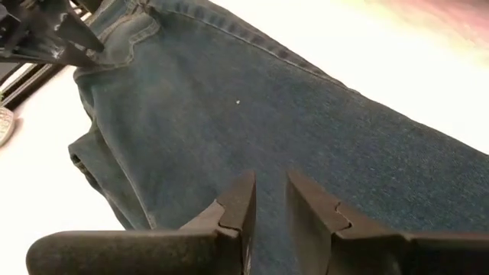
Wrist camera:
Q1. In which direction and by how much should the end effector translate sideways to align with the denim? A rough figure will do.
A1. left by 47 mm

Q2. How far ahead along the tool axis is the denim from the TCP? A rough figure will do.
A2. roughly 161 mm

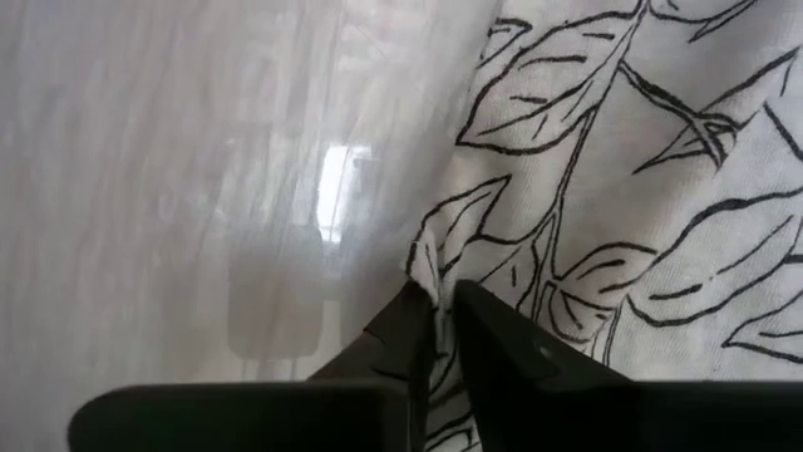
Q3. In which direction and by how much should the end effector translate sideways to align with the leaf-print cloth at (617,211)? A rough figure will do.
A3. right by 47 mm

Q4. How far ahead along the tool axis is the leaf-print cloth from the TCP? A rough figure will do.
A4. roughly 7 mm

